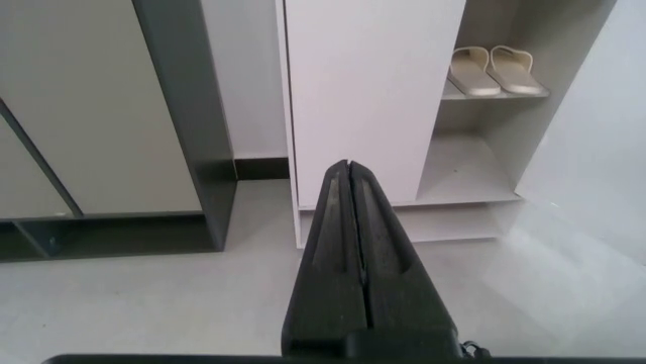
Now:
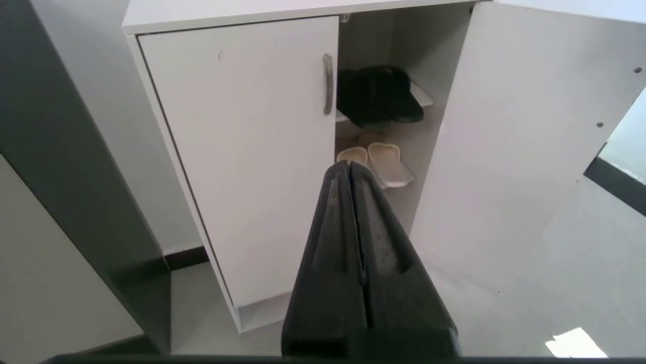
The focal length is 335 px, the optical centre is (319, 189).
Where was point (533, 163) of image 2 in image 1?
out of view
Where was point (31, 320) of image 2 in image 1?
[101, 150]
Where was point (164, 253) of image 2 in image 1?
[234, 156]
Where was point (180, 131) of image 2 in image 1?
out of view
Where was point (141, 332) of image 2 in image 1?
[200, 208]
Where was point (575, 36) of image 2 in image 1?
out of view
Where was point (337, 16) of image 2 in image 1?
out of view
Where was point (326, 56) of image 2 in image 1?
out of view
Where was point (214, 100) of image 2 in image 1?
out of view
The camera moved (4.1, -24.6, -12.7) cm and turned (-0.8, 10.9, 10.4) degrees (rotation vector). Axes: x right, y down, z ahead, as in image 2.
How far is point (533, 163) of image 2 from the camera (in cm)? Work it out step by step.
Same point in image 1: out of view, so can't triangulate
Depth ≈ 60.6 cm
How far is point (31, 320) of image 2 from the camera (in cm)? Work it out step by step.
Same point in image 1: (101, 150)
Lens distortion: small
With the camera's turn undone = (101, 150) rotated by (0.8, -10.9, -10.4) degrees = (-9, 192)
Shift in y = 192 − 320 = -128 px
Pixels from centre = 192 − 189 = 3 px
Depth = (focal length × move down − pixels from centre × move ahead) / shift = (335 × (-24.6) − 3 × (-12.7)) / (-128) = (-8241 − (-38.1)) / (-128) = -8202.9 / (-128) = 64.1 cm
